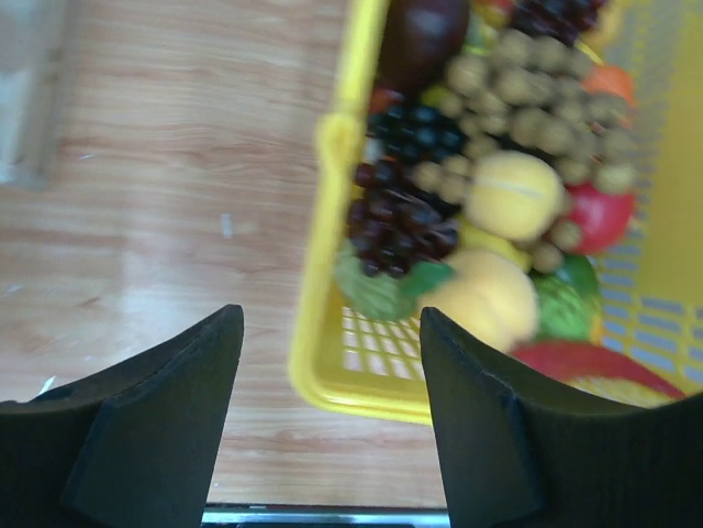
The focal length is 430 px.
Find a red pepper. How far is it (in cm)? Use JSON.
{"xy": [565, 362], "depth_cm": 29.0}
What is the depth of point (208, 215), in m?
0.450
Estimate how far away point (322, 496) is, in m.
0.467
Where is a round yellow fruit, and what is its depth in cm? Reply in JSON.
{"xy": [516, 193], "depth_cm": 28.4}
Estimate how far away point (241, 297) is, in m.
0.455
